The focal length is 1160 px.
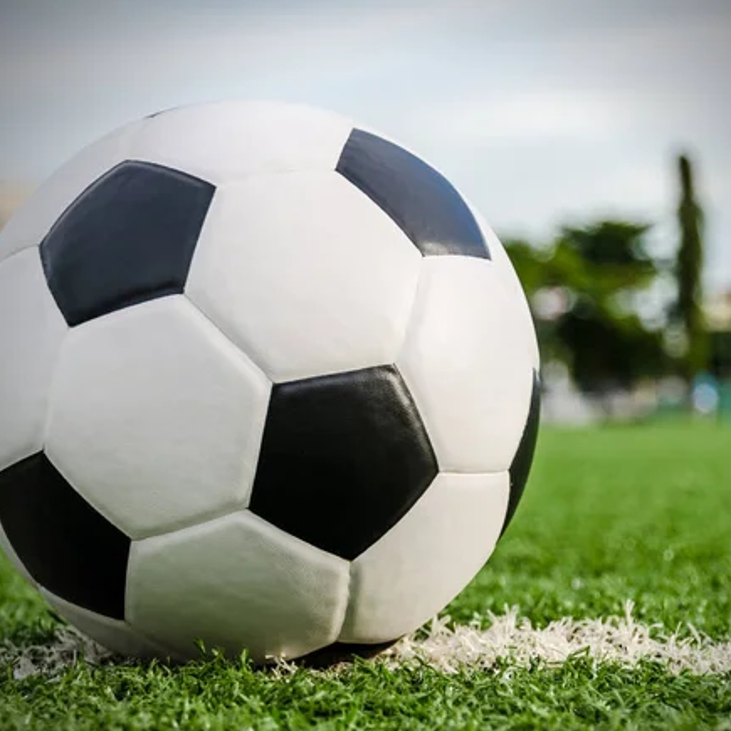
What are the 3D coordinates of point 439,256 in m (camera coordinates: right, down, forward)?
(0.18, -0.26, 2.79)

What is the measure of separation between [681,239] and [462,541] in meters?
52.4

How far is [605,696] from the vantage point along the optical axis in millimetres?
2615

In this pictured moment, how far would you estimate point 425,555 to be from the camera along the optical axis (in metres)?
2.74

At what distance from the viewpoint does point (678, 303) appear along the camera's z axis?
53300mm

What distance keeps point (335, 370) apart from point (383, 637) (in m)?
0.74

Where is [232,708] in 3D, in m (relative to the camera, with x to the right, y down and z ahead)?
(-0.29, 0.75, 2.52)

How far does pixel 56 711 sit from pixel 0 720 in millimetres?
118

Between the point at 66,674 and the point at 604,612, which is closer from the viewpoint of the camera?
the point at 66,674

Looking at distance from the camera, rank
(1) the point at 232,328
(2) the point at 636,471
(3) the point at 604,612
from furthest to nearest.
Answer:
(2) the point at 636,471 → (3) the point at 604,612 → (1) the point at 232,328

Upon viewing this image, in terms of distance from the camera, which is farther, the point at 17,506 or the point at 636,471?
the point at 636,471

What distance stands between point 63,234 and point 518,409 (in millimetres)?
1183

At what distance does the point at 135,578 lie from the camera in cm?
267

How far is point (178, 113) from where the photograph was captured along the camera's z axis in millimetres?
2990

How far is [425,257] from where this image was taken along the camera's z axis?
2760mm

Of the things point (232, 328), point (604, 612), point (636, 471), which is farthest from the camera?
point (636, 471)

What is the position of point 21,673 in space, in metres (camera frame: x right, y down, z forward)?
(-0.89, 0.80, 3.00)

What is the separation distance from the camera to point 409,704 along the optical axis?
8.43ft

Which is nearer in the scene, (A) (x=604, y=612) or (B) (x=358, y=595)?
(B) (x=358, y=595)

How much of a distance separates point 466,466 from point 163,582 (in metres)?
0.75

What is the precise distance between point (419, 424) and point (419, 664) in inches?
28.7

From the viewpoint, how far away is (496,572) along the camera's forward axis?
15.5 ft

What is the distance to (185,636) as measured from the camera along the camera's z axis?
9.11 ft
